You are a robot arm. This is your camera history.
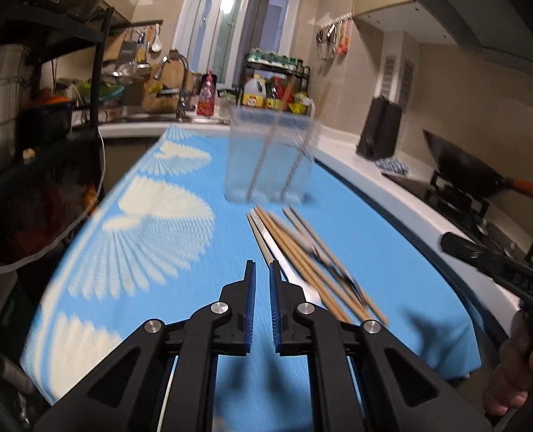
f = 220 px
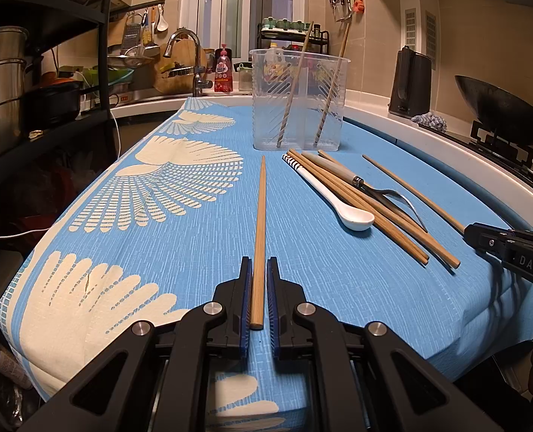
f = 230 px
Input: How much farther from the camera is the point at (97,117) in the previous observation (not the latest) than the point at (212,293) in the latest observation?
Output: 0.435 m
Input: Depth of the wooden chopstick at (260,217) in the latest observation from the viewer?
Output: 0.181 m
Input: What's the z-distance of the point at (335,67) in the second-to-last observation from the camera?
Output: 0.874 m
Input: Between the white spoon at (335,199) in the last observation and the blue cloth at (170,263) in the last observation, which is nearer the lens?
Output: the blue cloth
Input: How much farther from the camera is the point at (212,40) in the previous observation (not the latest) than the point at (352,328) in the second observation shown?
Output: 0.952 m
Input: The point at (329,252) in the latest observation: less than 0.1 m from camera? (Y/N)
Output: N
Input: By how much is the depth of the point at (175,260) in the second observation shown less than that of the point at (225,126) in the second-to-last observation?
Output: 0.656 m
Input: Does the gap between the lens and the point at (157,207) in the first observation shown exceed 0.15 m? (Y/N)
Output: Y
